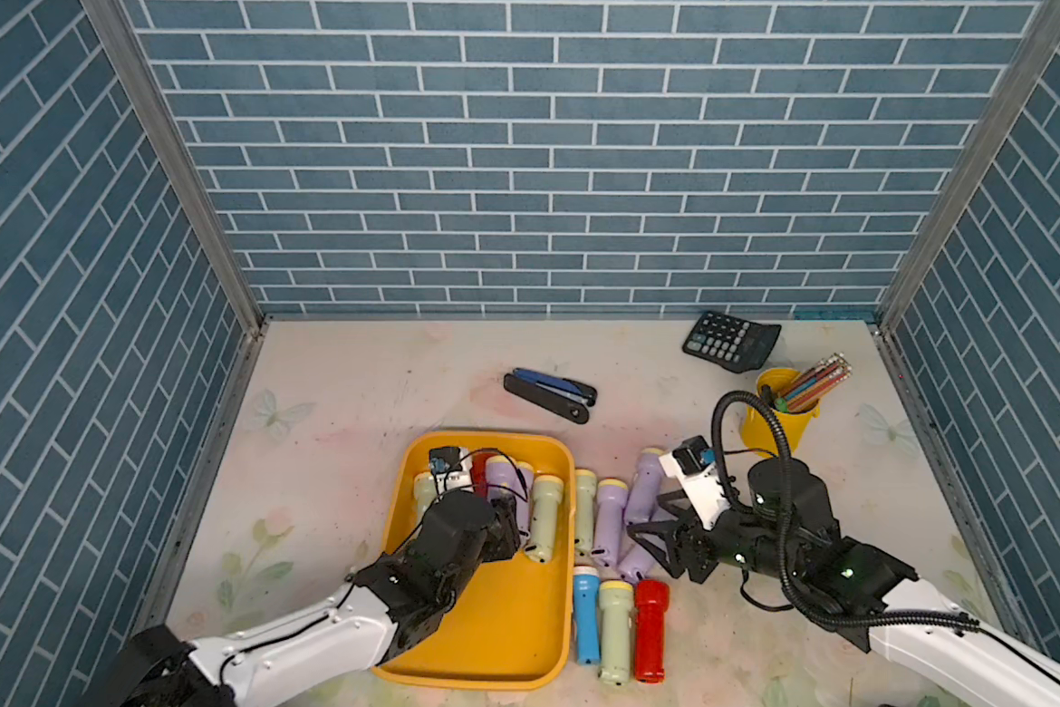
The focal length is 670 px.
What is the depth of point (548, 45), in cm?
90.3
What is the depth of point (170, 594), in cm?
91.7
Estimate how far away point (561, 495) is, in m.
0.961
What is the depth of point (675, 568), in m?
0.721
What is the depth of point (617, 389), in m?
1.138
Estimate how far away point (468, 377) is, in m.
1.151
